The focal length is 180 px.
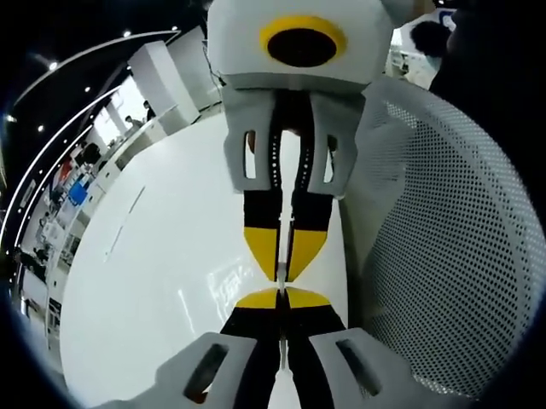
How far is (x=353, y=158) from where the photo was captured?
97 mm

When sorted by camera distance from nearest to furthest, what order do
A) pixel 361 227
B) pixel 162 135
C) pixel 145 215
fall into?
1. pixel 361 227
2. pixel 145 215
3. pixel 162 135

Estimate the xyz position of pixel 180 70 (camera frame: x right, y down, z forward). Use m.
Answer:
(-2.675, -3.709, 3.354)

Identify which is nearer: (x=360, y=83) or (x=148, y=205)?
(x=360, y=83)

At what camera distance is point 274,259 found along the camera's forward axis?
11.9 cm

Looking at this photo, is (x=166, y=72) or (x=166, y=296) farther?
(x=166, y=72)

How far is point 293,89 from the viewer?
82 mm

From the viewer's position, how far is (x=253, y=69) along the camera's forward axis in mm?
60

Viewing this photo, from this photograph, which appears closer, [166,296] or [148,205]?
[166,296]

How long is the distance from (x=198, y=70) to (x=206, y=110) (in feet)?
4.128

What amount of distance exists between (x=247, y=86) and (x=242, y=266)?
0.205 meters

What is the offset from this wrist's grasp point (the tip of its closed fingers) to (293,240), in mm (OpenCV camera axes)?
(12, -28, -10)

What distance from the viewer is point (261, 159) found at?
10.0 centimetres

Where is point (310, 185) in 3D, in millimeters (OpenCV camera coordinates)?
(19, -12, 105)

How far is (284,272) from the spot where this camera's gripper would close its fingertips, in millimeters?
8

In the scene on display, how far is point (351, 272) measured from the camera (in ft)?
0.611

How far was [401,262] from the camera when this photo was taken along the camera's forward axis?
132mm

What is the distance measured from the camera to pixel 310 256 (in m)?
0.117

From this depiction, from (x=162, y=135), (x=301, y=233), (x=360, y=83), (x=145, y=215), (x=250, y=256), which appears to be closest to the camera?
(x=360, y=83)

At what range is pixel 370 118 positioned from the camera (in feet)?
0.643

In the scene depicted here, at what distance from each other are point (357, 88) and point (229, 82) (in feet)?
0.208

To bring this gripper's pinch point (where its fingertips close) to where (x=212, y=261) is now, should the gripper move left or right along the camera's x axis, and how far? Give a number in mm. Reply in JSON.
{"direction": "left", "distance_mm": 92}

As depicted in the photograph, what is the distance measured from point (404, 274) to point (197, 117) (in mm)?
5154

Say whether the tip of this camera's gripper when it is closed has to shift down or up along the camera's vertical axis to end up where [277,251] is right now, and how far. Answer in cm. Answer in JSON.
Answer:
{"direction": "up", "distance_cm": 2.0}

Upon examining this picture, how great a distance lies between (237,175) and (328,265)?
0.150 m

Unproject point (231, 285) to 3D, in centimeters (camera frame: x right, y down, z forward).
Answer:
(-5.9, 10.2, 21.0)

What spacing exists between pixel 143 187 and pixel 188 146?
8.67 inches
